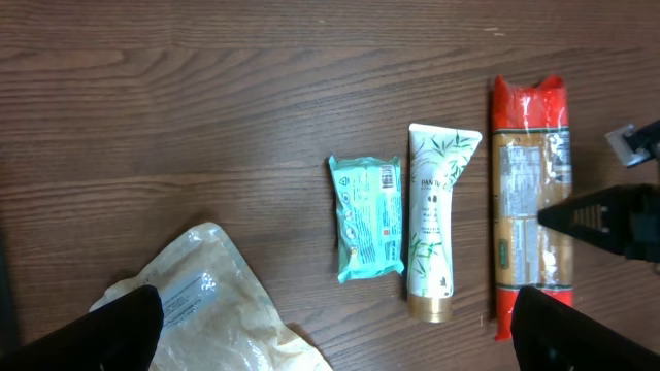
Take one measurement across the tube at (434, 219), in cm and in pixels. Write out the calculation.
True size ≈ 20.8 cm
Endpoints: (422, 319), (445, 128)
Size in pixels = √((445 - 422)² + (319 - 128)²) = 192 px
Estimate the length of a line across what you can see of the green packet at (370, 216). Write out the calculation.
True size ≈ 7.0 cm
Endpoints: (337, 219), (402, 215)
Size in pixels = √((402 - 337)² + (219 - 215)²) = 65 px
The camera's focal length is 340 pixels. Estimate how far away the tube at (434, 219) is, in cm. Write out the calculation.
Depth = focal length · true size / size in pixels = 340 · 20.8 / 192 = 36.8 cm
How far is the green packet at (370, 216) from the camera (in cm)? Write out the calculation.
Depth = focal length · true size / size in pixels = 340 · 7.0 / 65 = 36.6 cm
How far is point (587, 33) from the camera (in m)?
0.429
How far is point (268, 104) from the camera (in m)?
0.349
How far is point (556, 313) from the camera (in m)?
0.075
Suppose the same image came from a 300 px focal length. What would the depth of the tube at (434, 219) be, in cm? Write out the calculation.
Depth = focal length · true size / size in pixels = 300 · 20.8 / 192 = 32.5 cm
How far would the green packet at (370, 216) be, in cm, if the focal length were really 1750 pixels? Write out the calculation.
Depth = focal length · true size / size in pixels = 1750 · 7.0 / 65 = 188.5 cm
